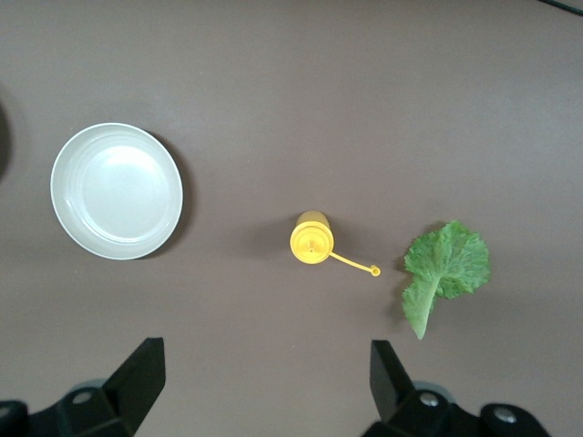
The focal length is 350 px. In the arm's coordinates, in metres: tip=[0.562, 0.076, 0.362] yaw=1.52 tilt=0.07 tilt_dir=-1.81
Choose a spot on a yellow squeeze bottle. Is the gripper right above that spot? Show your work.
Yellow squeeze bottle: pixel (312, 238)
Going straight down, the gripper lands at: (295, 255)
Offset right in the picture ≈ 0.019 m
Offset up in the picture ≈ 0.019 m
Picture right, in the arm's axes = (cos(yaw), sin(yaw)) = (cos(1.52), sin(1.52)) = (0.051, 0.999)
Picture up, in the arm's axes = (-sin(yaw), cos(yaw)) = (-0.999, 0.051)
Move = offset right × picture right + offset up × picture up = 0.019 × (0.051, 0.999) + 0.019 × (-0.999, 0.051) = (-0.018, 0.020) m
Target = tip + move = (0.562, 0.076) + (-0.018, 0.020) = (0.544, 0.096) m
Length of the move = √((-0.018)² + 0.020²) = 0.027 m
Lined up (within 0.02 m)? 0.027 ≥ 0.02, so no
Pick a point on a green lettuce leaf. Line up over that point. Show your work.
Green lettuce leaf: pixel (448, 263)
Going straight down, the gripper lands at: (295, 255)
Offset right in the picture ≈ 0.209 m
Offset up in the picture ≈ -0.038 m
Picture right, in the arm's axes = (cos(yaw), sin(yaw)) = (cos(1.52), sin(1.52)) = (0.051, 0.999)
Picture up, in the arm's axes = (-sin(yaw), cos(yaw)) = (-0.999, 0.051)
Move = offset right × picture right + offset up × picture up = 0.209 × (0.051, 0.999) + (-0.038) × (-0.999, 0.051) = (0.049, 0.207) m
Target = tip + move = (0.562, 0.076) + (0.049, 0.207) = (0.611, 0.283) m
Length of the move = √(0.049² + 0.207²) = 0.213 m
Lined up already (within 0.02 m)? 0.213 ≥ 0.02, so no
